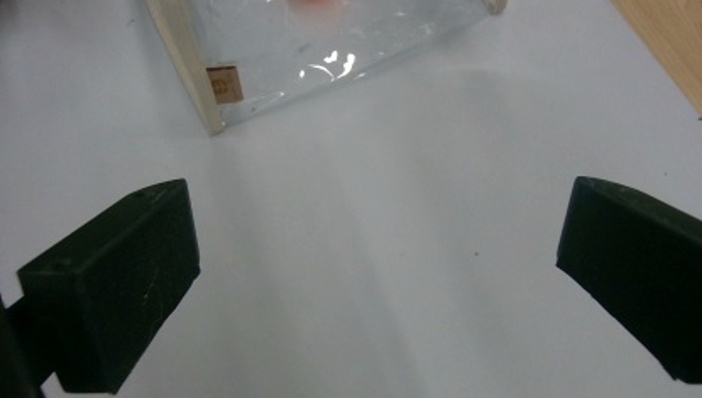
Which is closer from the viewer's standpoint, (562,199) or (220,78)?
(220,78)

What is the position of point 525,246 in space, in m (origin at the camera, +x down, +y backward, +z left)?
(0.032, -0.248, -0.118)

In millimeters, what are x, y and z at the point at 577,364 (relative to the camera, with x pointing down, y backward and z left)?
(104, -228, -142)

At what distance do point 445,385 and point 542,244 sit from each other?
112 millimetres

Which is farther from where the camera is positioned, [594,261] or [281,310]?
[281,310]

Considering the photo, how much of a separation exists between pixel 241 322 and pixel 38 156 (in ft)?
0.622

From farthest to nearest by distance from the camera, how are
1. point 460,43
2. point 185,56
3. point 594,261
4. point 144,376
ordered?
1. point 460,43
2. point 144,376
3. point 185,56
4. point 594,261

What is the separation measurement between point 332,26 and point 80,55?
197 mm

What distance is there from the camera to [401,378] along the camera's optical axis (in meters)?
0.225

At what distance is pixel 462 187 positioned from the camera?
0.258 m

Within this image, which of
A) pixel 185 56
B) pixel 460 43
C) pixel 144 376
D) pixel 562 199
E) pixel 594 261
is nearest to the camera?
pixel 594 261

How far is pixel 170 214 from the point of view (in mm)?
76

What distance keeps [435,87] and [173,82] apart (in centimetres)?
19.9

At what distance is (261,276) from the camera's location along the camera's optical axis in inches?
9.42

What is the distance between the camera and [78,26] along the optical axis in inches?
11.42

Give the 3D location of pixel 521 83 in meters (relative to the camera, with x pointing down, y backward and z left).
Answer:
(-0.088, -0.280, -0.131)

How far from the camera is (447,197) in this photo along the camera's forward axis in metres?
0.256

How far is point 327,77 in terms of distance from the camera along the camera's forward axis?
27.9 cm

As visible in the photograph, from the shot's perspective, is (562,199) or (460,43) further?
(460,43)

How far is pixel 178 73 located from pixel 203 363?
19.7cm

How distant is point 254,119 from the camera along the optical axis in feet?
0.884

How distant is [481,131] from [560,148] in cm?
5.9

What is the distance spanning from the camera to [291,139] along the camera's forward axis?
0.266 metres
